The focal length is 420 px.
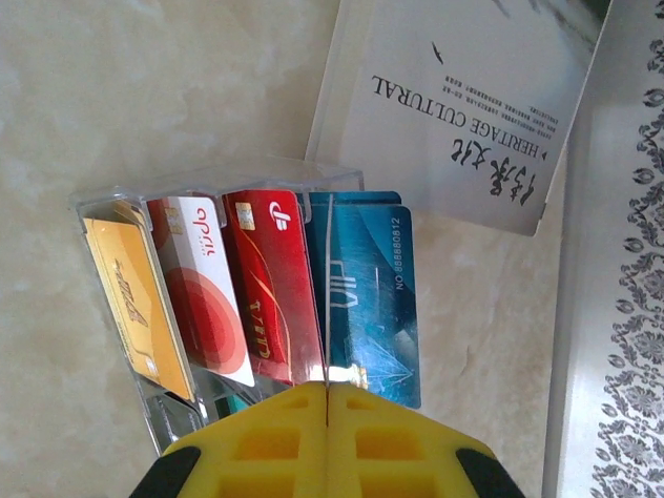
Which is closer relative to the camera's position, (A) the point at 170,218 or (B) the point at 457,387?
(A) the point at 170,218

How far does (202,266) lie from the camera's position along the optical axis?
0.168 metres

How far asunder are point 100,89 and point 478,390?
36.6cm

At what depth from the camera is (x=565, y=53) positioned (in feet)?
0.858

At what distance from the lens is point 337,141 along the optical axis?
0.210 m

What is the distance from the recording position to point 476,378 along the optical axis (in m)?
0.370

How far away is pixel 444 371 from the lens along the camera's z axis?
0.346 metres

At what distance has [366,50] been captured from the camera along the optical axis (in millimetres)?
198

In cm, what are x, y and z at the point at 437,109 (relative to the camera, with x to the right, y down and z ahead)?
(5.7, -7.6, 22.6)

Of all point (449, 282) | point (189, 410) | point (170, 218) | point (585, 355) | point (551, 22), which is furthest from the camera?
point (585, 355)

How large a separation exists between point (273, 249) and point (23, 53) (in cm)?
13.5

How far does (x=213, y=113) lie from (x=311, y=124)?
0.180ft

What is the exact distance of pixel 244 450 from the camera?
2.70 inches

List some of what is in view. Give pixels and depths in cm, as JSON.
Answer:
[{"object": "credit cards", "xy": [269, 292], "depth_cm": 16.7}]

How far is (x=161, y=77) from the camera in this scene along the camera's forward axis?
19.5 centimetres

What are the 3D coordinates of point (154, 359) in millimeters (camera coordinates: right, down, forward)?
(-85, 53, 195)

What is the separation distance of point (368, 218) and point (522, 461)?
43.4 cm

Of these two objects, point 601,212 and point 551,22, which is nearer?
point 551,22
